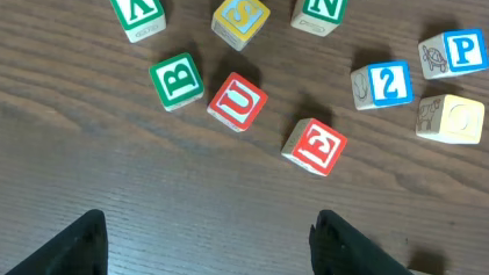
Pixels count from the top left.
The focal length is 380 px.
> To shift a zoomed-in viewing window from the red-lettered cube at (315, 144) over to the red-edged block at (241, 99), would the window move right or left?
left
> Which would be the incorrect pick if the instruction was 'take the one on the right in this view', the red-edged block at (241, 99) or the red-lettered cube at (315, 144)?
the red-edged block
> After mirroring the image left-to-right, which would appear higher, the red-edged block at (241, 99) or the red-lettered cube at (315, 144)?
the red-edged block
